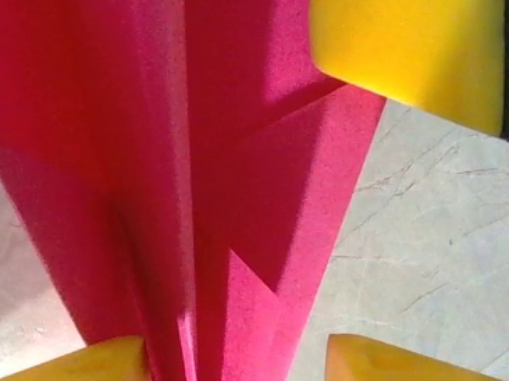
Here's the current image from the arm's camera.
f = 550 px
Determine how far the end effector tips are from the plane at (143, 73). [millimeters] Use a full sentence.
The plane at (143, 73) lies roughly 56 mm from the fingertips.

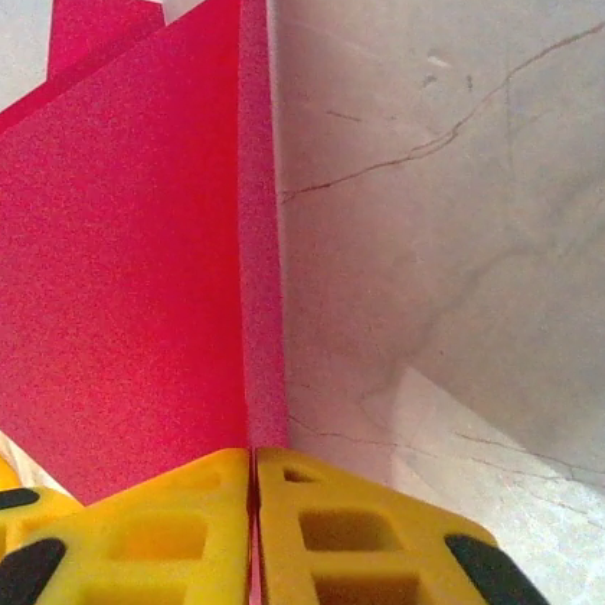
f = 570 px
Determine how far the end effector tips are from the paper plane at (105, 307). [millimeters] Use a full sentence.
The paper plane at (105, 307) lies roughly 53 mm from the fingertips.

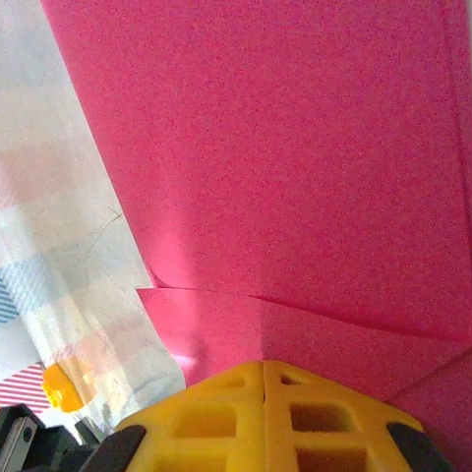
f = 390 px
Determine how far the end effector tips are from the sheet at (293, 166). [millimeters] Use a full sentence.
The sheet at (293, 166) lies roughly 55 mm from the fingertips.

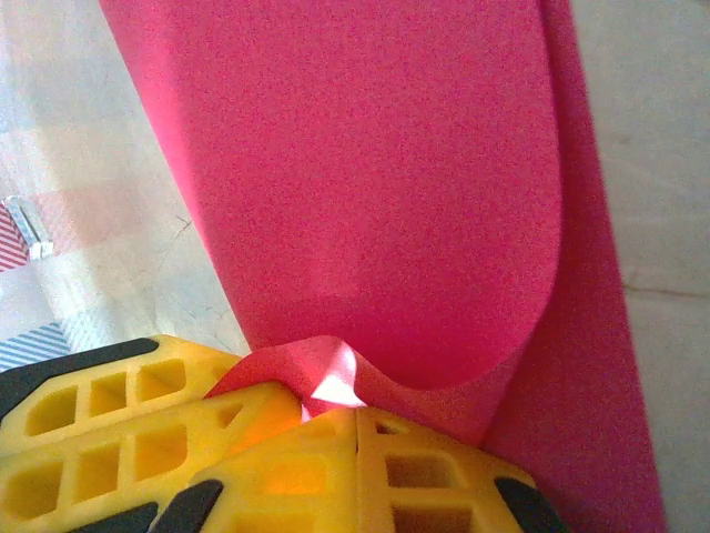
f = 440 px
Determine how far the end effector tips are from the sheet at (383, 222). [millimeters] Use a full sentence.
The sheet at (383, 222) lies roughly 49 mm from the fingertips.

